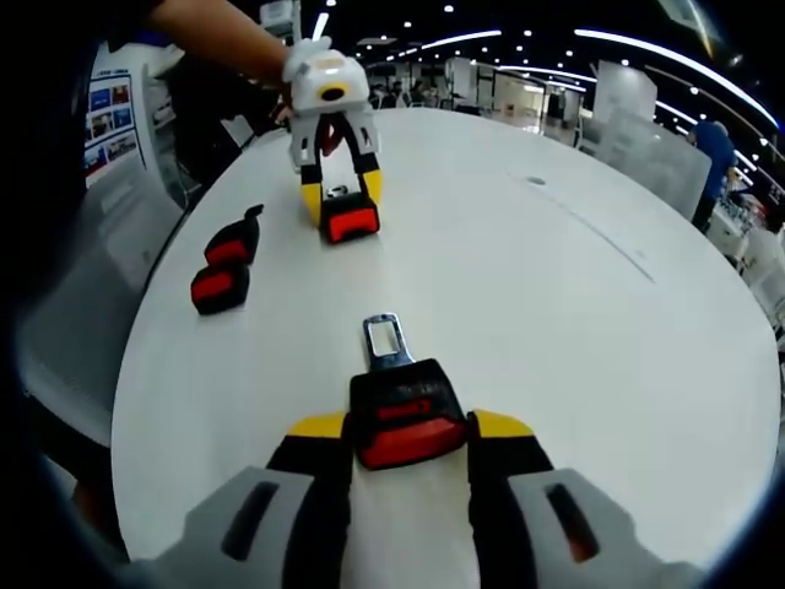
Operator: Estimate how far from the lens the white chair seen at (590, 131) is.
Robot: 1829 mm
